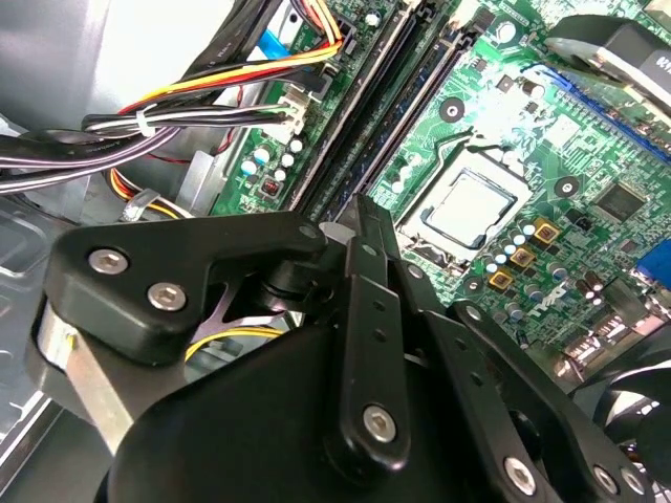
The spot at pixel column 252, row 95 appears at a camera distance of 20.6 centimetres.
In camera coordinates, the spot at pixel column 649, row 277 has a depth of 23.4 centimetres.
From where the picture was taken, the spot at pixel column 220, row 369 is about 7.1 centimetres away.
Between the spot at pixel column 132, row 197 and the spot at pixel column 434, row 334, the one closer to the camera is the spot at pixel column 434, row 334.
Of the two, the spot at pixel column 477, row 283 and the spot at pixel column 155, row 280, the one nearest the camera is the spot at pixel column 155, row 280.
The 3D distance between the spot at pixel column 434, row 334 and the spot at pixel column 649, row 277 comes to 20.8 centimetres.
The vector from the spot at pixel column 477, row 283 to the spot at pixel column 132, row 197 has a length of 19.7 centimetres.
